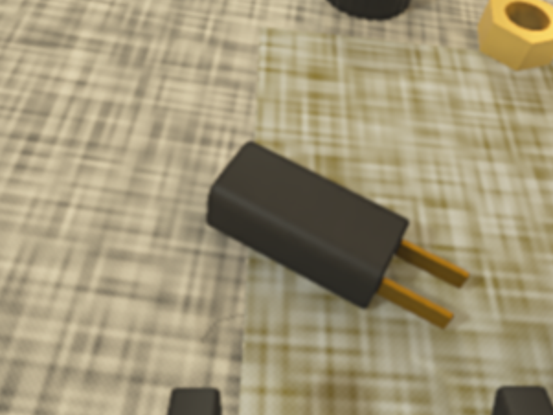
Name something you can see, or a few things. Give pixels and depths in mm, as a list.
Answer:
- plug (322,232): 158 mm
- nut (517,41): 221 mm

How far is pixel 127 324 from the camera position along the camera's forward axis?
161mm

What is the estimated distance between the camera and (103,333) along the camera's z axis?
15.9 centimetres

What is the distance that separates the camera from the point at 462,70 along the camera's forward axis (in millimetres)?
226

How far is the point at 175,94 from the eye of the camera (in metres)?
0.205

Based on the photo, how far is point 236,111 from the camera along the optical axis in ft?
0.670
